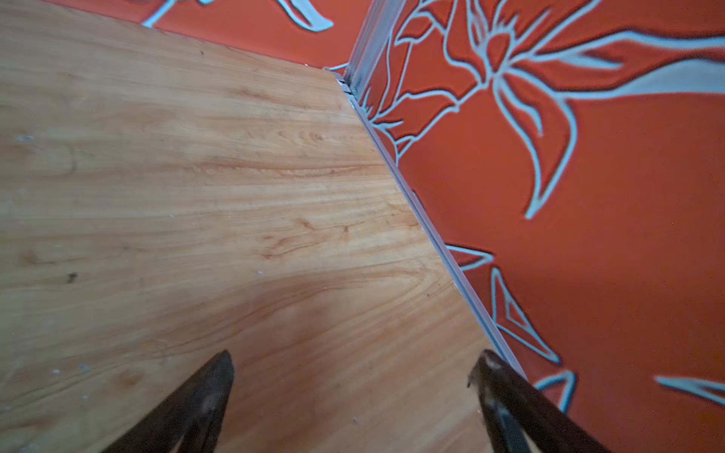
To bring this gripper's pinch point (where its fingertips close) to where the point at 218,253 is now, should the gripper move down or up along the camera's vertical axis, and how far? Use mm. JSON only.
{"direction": "up", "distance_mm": 27}

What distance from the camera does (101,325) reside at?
134 millimetres

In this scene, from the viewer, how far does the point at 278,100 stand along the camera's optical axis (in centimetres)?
31.3

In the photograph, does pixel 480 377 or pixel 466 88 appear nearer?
pixel 480 377

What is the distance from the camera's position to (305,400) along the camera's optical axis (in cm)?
15.4

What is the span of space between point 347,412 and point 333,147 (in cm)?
24.5

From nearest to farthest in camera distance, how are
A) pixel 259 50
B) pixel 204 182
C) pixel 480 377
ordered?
pixel 480 377, pixel 204 182, pixel 259 50

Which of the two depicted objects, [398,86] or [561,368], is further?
[398,86]

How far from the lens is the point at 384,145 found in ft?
1.49

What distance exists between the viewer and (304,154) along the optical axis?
0.28m

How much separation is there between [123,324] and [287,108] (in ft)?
0.83

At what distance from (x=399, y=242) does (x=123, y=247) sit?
219 millimetres

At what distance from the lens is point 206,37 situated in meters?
0.34

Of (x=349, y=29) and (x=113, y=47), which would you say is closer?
(x=113, y=47)

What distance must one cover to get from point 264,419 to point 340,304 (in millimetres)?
81

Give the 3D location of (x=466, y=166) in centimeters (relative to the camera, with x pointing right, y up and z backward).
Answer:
(14.9, 6.5, -33.5)

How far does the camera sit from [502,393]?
0.08m

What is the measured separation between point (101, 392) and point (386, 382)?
0.520ft

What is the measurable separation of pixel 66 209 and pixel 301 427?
0.19 meters

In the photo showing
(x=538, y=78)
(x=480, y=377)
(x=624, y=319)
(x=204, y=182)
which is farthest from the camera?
(x=538, y=78)

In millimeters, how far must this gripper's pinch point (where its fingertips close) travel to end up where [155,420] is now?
58

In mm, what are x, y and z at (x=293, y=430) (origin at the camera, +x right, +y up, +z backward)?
(-34, -113, -144)

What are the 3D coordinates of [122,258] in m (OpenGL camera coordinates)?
(-0.141, -0.022, -0.154)

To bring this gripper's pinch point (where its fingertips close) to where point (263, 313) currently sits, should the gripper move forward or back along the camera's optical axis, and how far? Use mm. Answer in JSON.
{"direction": "forward", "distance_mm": 77}

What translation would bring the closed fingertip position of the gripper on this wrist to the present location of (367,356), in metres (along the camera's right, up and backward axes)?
(0.011, -0.043, -0.091)

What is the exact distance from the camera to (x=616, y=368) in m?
0.24

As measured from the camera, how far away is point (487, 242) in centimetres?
32.5
